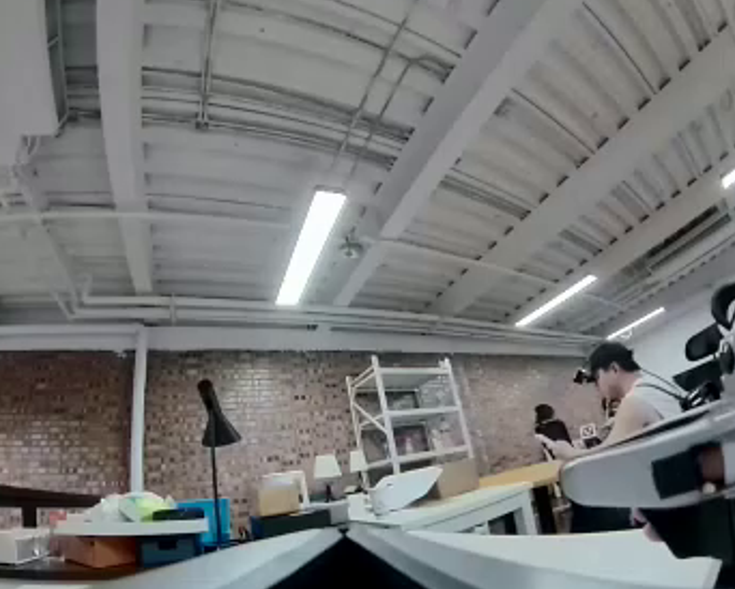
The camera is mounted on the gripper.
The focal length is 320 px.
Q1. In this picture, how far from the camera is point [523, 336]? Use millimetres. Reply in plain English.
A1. The range from the camera to point [523, 336] is 4916 millimetres.

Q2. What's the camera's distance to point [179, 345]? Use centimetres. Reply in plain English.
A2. Relative to the camera, point [179, 345] sits at a depth of 280.7 centimetres.

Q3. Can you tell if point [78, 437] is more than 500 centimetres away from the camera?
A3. no

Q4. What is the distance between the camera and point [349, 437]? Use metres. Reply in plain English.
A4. Looking through the camera, point [349, 437] is about 3.038 metres away.

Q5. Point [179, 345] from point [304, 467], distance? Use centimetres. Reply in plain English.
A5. The distance from point [179, 345] to point [304, 467] is 170.8 centimetres.

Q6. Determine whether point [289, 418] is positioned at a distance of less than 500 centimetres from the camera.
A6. yes

